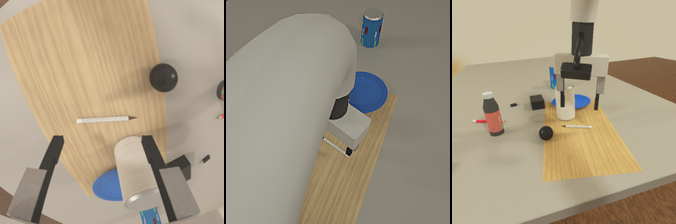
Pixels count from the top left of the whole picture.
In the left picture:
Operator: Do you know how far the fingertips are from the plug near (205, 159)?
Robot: Around 34.9 cm to the plug near (205, 159).
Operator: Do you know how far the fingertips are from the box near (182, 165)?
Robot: Around 24.0 cm to the box near (182, 165).
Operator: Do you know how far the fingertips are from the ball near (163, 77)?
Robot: Around 10.8 cm to the ball near (163, 77).
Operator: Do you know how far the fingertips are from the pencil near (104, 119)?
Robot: Around 7.4 cm to the pencil near (104, 119).
